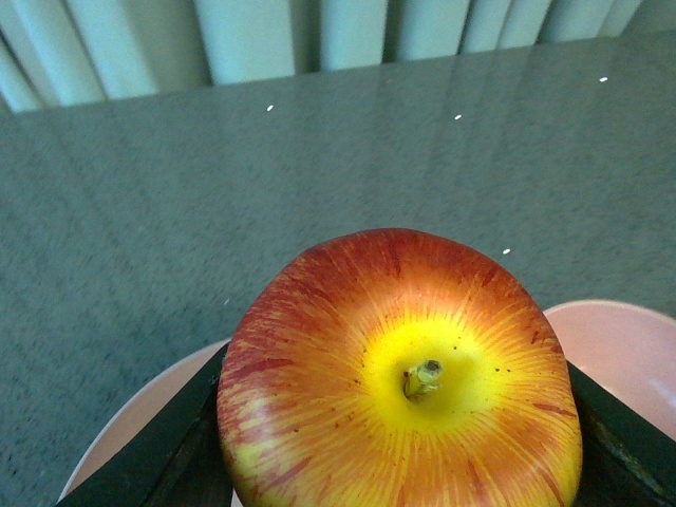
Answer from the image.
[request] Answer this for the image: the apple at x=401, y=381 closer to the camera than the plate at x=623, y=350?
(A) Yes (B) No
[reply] A
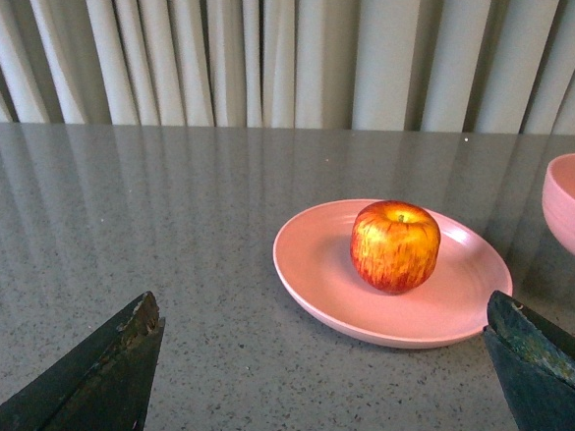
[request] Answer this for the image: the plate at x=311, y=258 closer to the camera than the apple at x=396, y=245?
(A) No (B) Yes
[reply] A
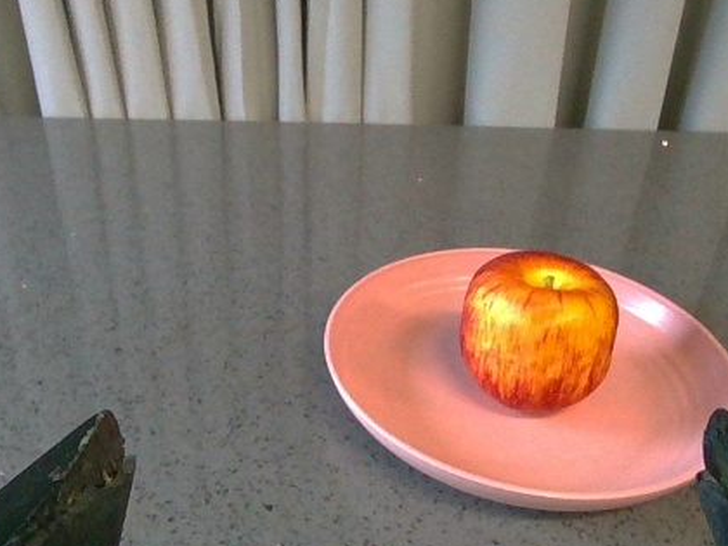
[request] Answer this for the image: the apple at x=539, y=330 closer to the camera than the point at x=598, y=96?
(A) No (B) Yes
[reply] B
